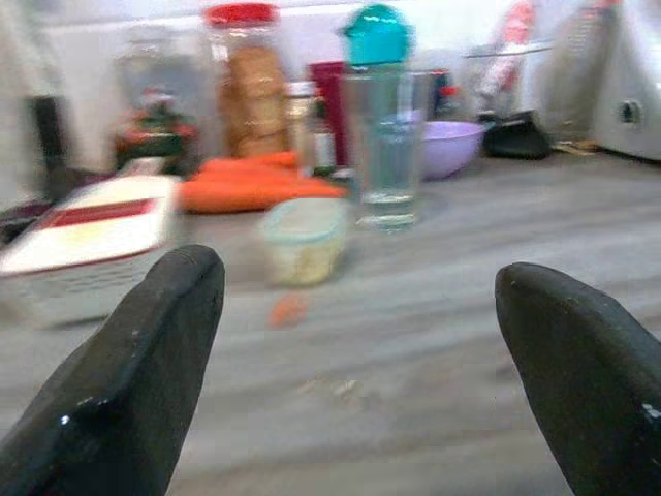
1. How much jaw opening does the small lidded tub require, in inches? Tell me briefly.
Just about 2.7 in.
